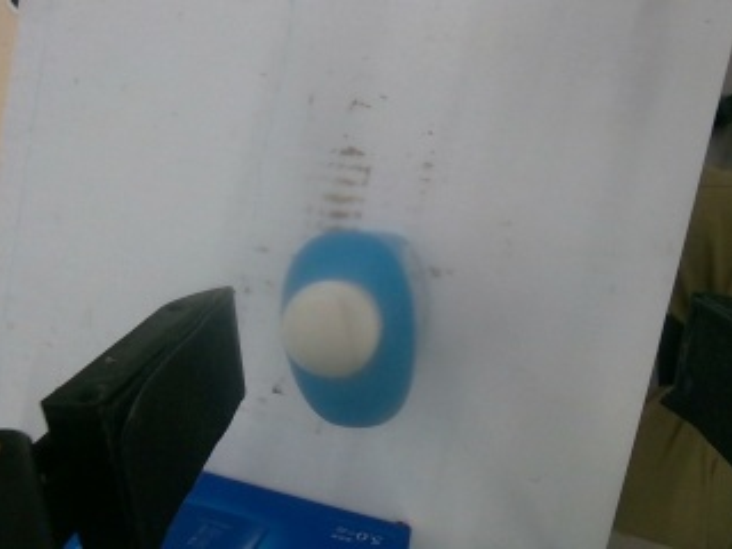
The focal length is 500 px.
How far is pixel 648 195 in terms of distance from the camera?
0.324 m

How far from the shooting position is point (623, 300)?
33.0 centimetres

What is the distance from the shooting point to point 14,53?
390 mm

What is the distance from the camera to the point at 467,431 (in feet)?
1.150

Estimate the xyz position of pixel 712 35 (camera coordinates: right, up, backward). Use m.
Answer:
(0.234, 0.162, -0.314)

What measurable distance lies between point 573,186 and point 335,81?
0.598 feet

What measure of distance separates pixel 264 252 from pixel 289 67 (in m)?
0.133

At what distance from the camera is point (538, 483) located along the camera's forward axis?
1.131 ft

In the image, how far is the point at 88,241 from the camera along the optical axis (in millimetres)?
389

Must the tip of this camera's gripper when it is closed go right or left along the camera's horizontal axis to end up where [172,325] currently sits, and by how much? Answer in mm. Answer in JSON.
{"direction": "left", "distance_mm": 50}

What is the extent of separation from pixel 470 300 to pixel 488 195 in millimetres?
75

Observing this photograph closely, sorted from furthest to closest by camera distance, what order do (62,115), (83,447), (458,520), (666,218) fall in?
(62,115)
(458,520)
(666,218)
(83,447)

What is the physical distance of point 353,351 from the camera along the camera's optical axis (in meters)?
0.167

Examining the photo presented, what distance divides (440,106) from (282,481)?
29.5cm

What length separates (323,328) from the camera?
6.49 inches

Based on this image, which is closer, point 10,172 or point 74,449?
point 74,449

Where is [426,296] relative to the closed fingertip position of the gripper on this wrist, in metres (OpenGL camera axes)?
(0.024, -0.008, -0.238)

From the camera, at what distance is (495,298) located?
0.343 m

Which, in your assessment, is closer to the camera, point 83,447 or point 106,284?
point 83,447

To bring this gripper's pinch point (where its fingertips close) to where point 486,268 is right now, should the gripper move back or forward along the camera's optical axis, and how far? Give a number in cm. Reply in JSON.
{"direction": "forward", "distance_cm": 23.1}

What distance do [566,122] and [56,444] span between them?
34.3 cm

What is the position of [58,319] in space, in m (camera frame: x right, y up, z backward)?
(-0.232, -0.034, -0.396)

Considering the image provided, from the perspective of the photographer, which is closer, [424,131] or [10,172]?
[424,131]

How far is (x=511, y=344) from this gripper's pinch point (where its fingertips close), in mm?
249

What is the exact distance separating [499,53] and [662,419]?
38.4 cm

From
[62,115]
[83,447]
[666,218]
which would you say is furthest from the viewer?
[62,115]

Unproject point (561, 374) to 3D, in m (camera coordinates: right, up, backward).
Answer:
(0.138, -0.070, -0.339)
